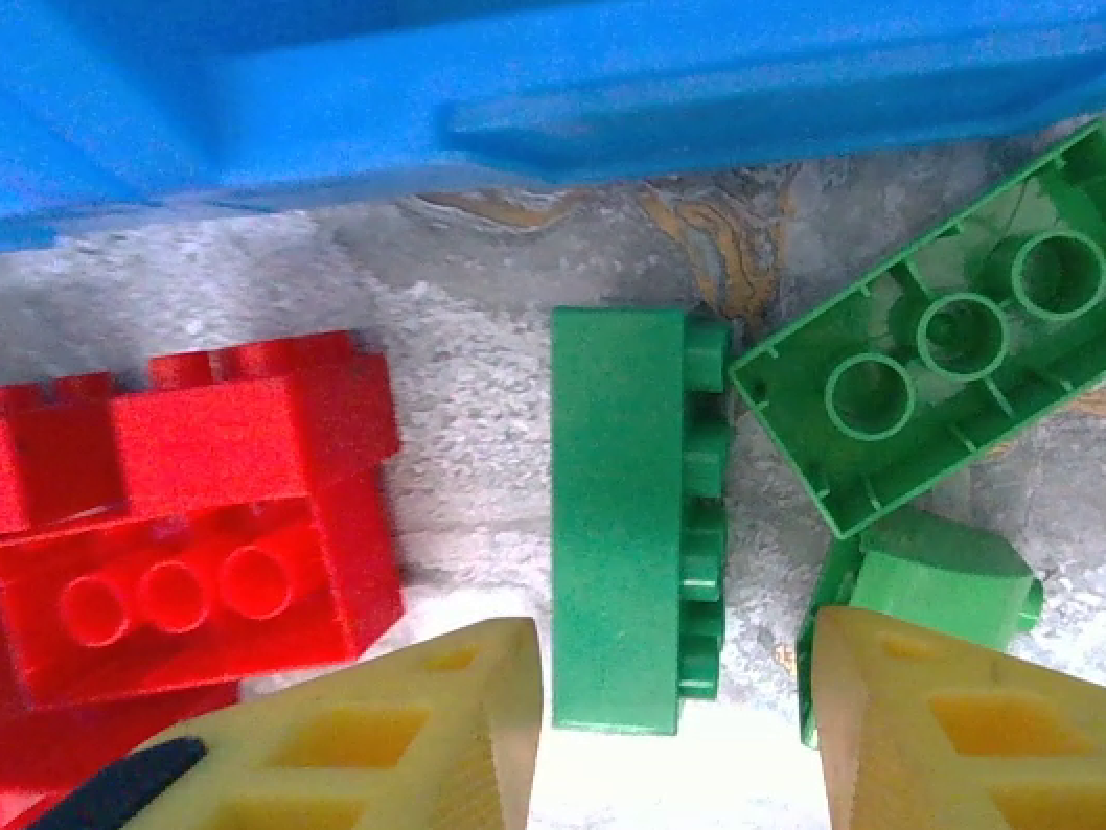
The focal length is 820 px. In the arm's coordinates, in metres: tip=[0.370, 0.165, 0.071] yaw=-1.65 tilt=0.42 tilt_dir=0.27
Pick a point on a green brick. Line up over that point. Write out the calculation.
Green brick: pixel (628, 534)
Spot straight below the gripper: (705, 574)
Offset right in the picture ≈ -0.011 m
Offset up in the picture ≈ 0.007 m
Picture right, in the arm's axes = (cos(yaw), sin(yaw)) = (cos(-1.65), sin(-1.65)) = (-0.079, -0.997)
Picture up, in the arm's axes = (-sin(yaw), cos(yaw)) = (0.997, -0.079)
Move = offset right × picture right + offset up × picture up = -0.011 × (-0.079, -0.997) + 0.007 × (0.997, -0.079) = (0.008, 0.010) m
Target = tip + move = (0.370, 0.165) + (0.008, 0.010) = (0.378, 0.175) m
Length of the move = √(0.008² + 0.010²) = 0.013 m
Already lined up (within 0.02 m)? 0.013 < 0.02, so yes
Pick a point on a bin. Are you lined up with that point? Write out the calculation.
Bin: pixel (793, 74)
Spot straight below the gripper: (705, 574)
Offset right in the picture ≈ 0.014 m
Offset up in the picture ≈ 0.064 m
Picture right, in the arm's axes = (cos(yaw), sin(yaw)) = (cos(-1.65), sin(-1.65)) = (-0.079, -0.997)
Picture up, in the arm's axes = (-sin(yaw), cos(yaw)) = (0.997, -0.079)
Move = offset right × picture right + offset up × picture up = 0.014 × (-0.079, -0.997) + 0.064 × (0.997, -0.079) = (0.063, -0.019) m
Target = tip + move = (0.370, 0.165) + (0.063, -0.019) = (0.433, 0.146) m
Length of the move = √(0.063² + (-0.019)²) = 0.066 m
Lined up (within 0.02 m)? 0.066 ≥ 0.02, so no
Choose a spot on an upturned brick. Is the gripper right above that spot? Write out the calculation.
Upturned brick: pixel (971, 346)
Spot straight below the gripper: (705, 574)
Offset right in the picture ≈ 0.042 m
Offset up in the picture ≈ 0.032 m
Picture right, in the arm's axes = (cos(yaw), sin(yaw)) = (cos(-1.65), sin(-1.65)) = (-0.079, -0.997)
Picture up, in the arm's axes = (-sin(yaw), cos(yaw)) = (0.997, -0.079)
Move = offset right × picture right + offset up × picture up = 0.042 × (-0.079, -0.997) + 0.032 × (0.997, -0.079) = (0.029, -0.044) m
Target = tip + move = (0.370, 0.165) + (0.029, -0.044) = (0.399, 0.121) m
Length of the move = √(0.029² + (-0.044)²) = 0.053 m
Lined up (within 0.02 m)? 0.053 ≥ 0.02, so no
